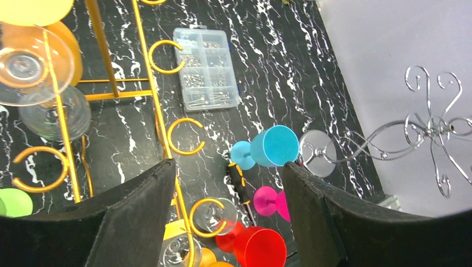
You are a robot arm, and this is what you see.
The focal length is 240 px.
Estimate how much forward motion is left before the fingertips draw level with the screwdriver. In meters, please. Tell me briefly.
Answer: Around 0.210 m to go.
Does reaching the screwdriver mean moving the hand left or right? Tell me briefly.
Answer: Right, that's it.
Is 0.041 m more than the distance from the fingertips to the rack at (179,227)? Answer yes or no.
Answer: No.
